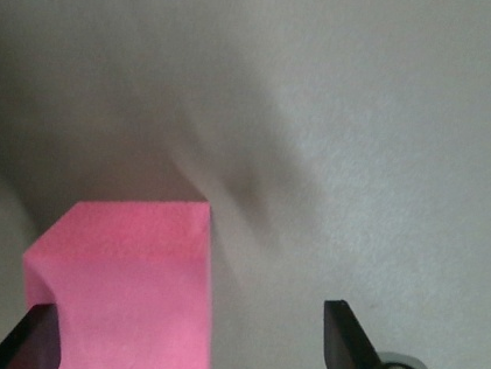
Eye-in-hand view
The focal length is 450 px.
Vertically, in the tool's frame, how far is it from the tool tip's line to the pink block at x=121, y=266?
2.2 centimetres up.

What is the depth value of the pink block at x=121, y=266?
14.4 centimetres.

Need the left-right offset of the pink block at x=121, y=266 wrt the fingertips.
2.1 centimetres to the left.

